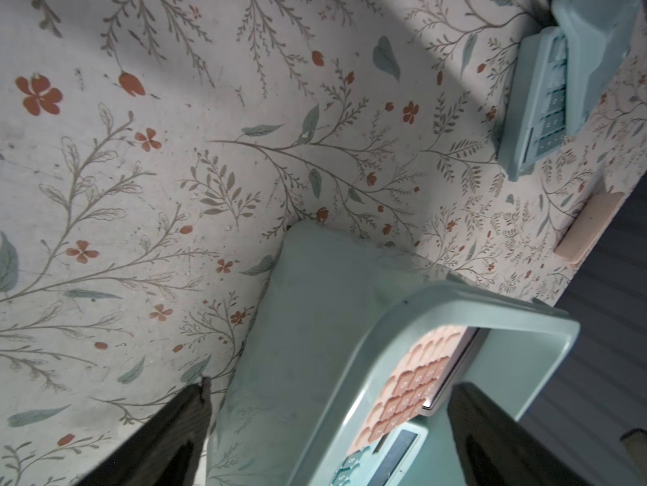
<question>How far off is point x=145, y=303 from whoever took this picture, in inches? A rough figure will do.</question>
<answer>Depth: 8 in.</answer>
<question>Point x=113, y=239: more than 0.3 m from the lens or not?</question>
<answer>No.</answer>
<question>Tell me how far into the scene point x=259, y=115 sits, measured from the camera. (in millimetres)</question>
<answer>Depth: 177 mm.</answer>
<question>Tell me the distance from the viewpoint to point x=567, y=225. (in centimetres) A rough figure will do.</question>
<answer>Roughly 45 cm.</answer>
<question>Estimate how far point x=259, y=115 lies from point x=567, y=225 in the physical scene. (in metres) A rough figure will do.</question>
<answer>Best guess: 0.53 m.</answer>
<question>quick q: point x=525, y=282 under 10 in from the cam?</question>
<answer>No.</answer>
